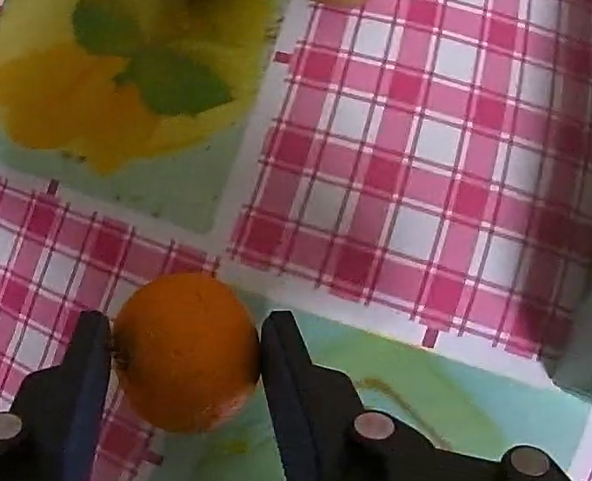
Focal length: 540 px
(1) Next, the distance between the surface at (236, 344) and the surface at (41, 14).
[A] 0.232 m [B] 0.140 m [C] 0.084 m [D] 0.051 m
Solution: [B] 0.140 m
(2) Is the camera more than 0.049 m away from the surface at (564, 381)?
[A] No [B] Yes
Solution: [B] Yes
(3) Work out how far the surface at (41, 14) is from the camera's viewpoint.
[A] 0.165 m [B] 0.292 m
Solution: [A] 0.165 m
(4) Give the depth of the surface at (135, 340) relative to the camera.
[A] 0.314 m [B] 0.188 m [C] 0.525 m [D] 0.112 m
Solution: [D] 0.112 m
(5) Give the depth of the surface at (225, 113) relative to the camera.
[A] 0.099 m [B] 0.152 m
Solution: [B] 0.152 m
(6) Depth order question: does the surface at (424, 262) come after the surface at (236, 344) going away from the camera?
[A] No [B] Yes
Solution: [B] Yes
